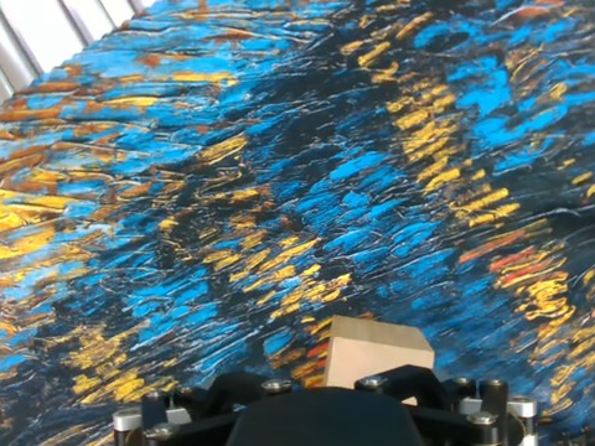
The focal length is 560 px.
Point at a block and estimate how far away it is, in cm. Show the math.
Position in the image: (373, 347)
Endpoints: (329, 350), (433, 364)
Apparent span = √((433 − 329)² + (364 − 350)²) = 105 px
True span ≈ 6.1 cm
Distance = focal length × true span / apparent span = 560 × 6.1 / 105 = 32.5 cm
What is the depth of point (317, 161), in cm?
37.4
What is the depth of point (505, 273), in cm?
38.0
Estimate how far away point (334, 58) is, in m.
0.370
